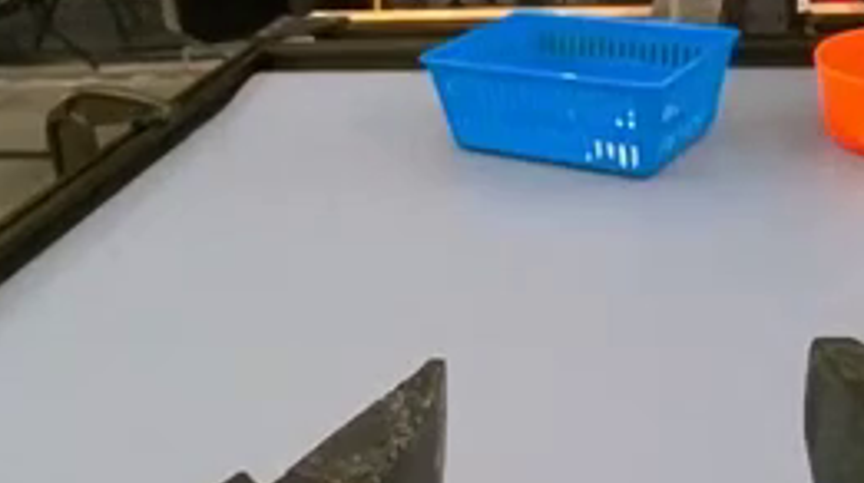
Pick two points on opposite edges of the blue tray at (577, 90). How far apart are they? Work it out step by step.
Real size ~ 16.0 cm
Edges: (436, 83), (716, 105)
Size in the image = sqrt((716 - 436)**2 + (105 - 83)**2) = 281 px
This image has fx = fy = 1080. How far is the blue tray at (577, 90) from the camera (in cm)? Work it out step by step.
Distance from the camera = focal length * real size / size in the image = 1080 * 16.0 / 281 = 61.5 cm
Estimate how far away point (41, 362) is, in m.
0.44
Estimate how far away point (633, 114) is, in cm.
55.6
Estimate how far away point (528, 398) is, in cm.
39.4
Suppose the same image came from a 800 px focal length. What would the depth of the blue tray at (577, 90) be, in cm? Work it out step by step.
Distance from the camera = focal length * real size / size in the image = 800 * 16.0 / 281 = 45.6 cm
